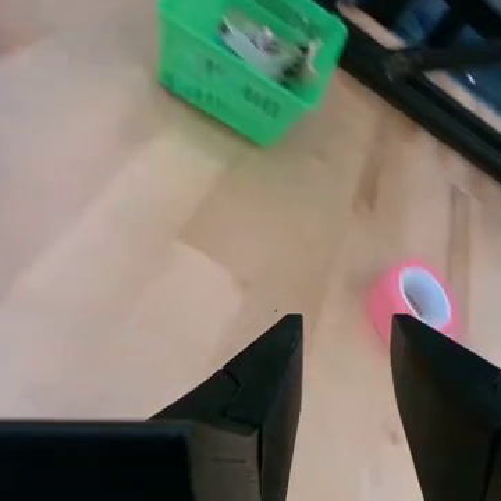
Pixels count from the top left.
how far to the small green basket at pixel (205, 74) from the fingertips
24.8 cm

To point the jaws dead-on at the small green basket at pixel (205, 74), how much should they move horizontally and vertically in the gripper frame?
left 7.6 cm, up 6.6 cm

